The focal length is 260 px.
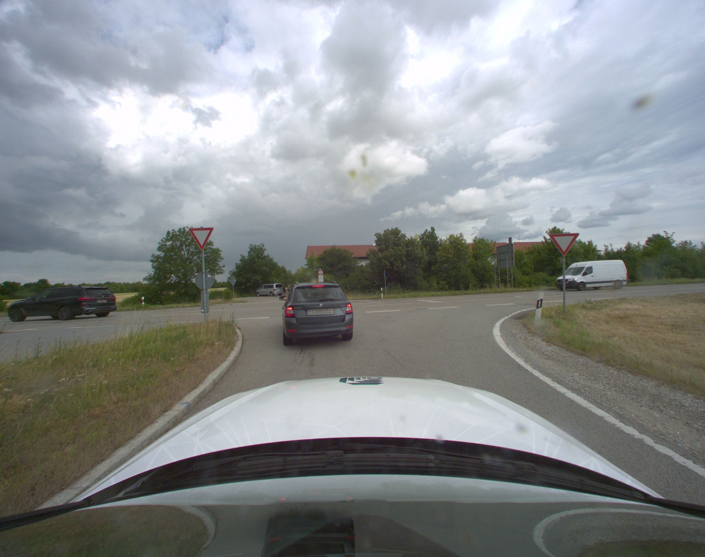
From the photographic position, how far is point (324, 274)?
36.7 meters

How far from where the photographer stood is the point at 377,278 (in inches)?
1280

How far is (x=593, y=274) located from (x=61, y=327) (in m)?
35.1

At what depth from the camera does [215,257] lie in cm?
3101

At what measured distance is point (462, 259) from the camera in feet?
113

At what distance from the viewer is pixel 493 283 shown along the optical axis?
3298 centimetres

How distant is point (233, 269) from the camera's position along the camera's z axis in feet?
152

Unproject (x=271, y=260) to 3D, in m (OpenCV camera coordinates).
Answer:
(-14.89, -2.79, 45.60)

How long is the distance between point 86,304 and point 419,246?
29.9m

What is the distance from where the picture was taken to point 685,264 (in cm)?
3763

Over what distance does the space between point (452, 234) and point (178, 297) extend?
112 ft

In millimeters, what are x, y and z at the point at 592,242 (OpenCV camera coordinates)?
(33985, -4908, 38131)

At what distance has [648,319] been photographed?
7786 millimetres

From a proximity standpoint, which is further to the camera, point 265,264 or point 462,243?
point 265,264

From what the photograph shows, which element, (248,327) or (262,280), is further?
(262,280)

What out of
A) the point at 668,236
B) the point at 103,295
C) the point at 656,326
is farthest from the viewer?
the point at 668,236

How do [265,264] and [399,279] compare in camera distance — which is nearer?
[399,279]

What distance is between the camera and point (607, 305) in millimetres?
10616

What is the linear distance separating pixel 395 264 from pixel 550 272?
2453cm

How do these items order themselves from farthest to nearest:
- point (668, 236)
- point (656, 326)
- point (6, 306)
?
point (668, 236), point (6, 306), point (656, 326)

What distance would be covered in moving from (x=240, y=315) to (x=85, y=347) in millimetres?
8048

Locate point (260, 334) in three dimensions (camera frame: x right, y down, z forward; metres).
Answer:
(-2.76, 1.61, 7.49)

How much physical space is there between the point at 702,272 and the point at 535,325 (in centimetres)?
5298
